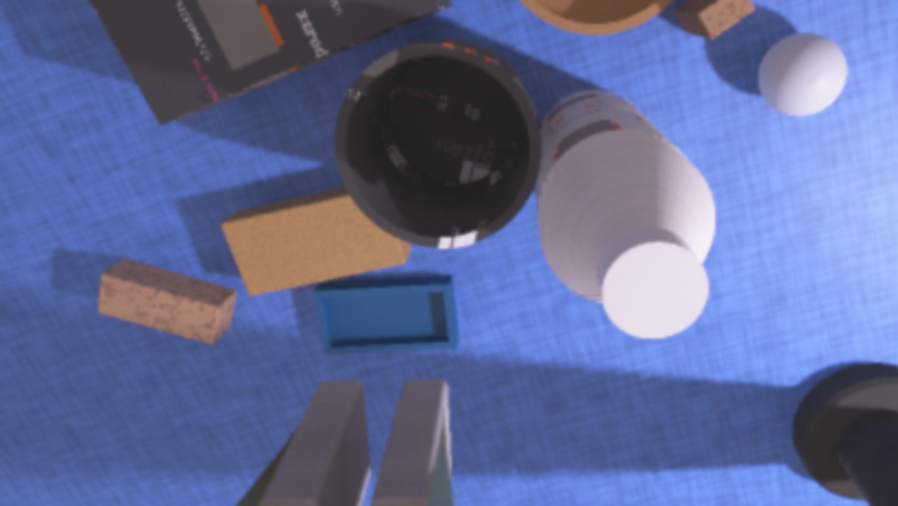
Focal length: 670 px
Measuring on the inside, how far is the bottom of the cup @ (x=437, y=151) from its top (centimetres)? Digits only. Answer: 7.8
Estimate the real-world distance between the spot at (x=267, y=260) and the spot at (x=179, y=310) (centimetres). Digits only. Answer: 6.1
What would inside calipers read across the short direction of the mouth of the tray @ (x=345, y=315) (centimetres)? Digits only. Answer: 3.3
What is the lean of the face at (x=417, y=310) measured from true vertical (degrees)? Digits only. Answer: 90
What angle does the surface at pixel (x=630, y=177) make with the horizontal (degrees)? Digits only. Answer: 63
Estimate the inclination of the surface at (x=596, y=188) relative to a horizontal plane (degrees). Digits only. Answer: 63
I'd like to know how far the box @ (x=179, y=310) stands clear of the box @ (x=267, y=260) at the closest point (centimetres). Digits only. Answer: 1.8
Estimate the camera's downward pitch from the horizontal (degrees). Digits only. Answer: 68
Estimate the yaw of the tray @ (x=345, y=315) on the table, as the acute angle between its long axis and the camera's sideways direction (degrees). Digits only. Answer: 6
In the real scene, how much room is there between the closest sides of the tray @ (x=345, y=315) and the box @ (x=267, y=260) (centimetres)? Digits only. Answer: 0.9
